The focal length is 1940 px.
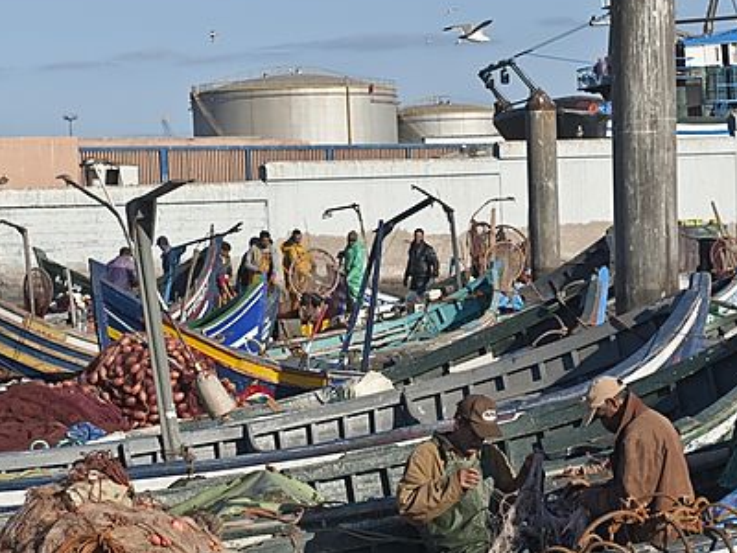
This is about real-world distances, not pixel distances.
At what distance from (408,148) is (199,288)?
1731 cm

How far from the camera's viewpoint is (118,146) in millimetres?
43886

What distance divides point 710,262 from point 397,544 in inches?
704

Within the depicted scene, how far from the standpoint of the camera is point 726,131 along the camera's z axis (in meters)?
44.7

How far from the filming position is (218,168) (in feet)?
141

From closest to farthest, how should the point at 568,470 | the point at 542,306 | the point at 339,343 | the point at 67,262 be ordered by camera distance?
the point at 568,470
the point at 542,306
the point at 339,343
the point at 67,262

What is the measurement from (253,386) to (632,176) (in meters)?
4.80

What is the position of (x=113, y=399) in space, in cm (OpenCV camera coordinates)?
(-240, 116, 1845)

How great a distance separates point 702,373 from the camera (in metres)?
15.4

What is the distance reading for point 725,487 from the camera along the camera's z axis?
1269 centimetres

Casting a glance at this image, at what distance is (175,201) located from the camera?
1535 inches

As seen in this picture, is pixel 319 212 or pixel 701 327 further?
pixel 319 212

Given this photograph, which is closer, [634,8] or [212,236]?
[634,8]

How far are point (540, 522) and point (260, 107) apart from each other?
46.9 metres

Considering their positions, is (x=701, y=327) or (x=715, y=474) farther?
(x=701, y=327)

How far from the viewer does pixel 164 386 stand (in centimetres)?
1441

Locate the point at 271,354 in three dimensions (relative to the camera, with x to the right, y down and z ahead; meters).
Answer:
(-1.20, 0.98, 24.29)

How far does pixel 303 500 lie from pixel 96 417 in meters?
4.81

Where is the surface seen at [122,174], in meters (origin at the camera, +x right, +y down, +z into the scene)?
(-5.06, -2.10, 40.60)

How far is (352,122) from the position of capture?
190 ft

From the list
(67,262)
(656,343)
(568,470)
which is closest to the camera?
(568,470)

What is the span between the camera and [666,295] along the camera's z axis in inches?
718

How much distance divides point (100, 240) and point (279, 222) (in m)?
4.26
